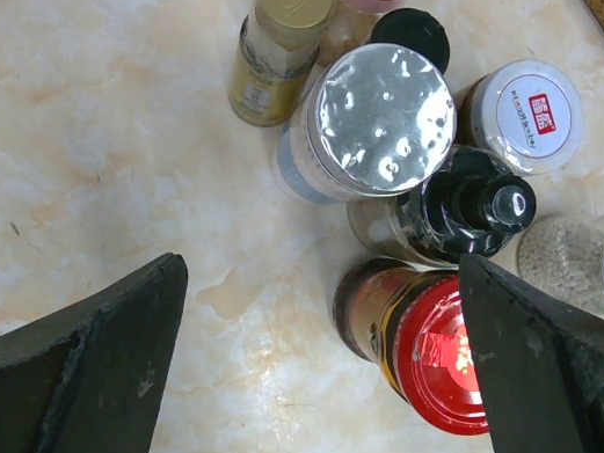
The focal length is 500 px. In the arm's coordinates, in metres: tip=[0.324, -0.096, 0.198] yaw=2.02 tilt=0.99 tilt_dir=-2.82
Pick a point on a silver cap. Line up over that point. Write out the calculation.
Silver cap: pixel (385, 118)
Going straight down, the gripper lands at: (268, 260)
Gap right in the picture ~ 0.031 m
Gap up in the picture ~ 0.054 m
Picture right, in the arm's axes = (cos(yaw), sin(yaw)) = (cos(2.02), sin(2.02)) = (-0.434, 0.901)
Picture up, in the arm's axes = (-sin(yaw), cos(yaw)) = (-0.901, -0.434)
Move = gap right * picture right + gap up * picture up = 0.031 * (-0.434, 0.901) + 0.054 * (-0.901, -0.434) = (-0.062, 0.004) m
New position = tip + move = (0.324, -0.096) + (-0.062, 0.004) = (0.262, -0.092) m
Length of the move = sqrt((-0.062)**2 + 0.004**2) = 0.062 m
Lined up to begin with (within 0.02 m)? 0.062 >= 0.02, so no
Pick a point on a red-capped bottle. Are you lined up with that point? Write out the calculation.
Red-capped bottle: pixel (441, 352)
Going straight down, the gripper lands at: (268, 260)
Gap right in the picture ~ 0.058 m
Gap up in the picture ~ -0.036 m
Picture right, in the arm's axes = (cos(yaw), sin(yaw)) = (cos(2.02), sin(2.02)) = (-0.434, 0.901)
Picture up, in the arm's axes = (-sin(yaw), cos(yaw)) = (-0.901, -0.434)
Move = gap right * picture right + gap up * picture up = 0.058 * (-0.434, 0.901) + (-0.036) * (-0.901, -0.434) = (0.007, 0.068) m
New position = tip + move = (0.324, -0.096) + (0.007, 0.068) = (0.331, -0.028) m
Length of the move = sqrt(0.007**2 + 0.068**2) = 0.068 m
Lined up (within 0.02 m)? 0.068 >= 0.02, so no
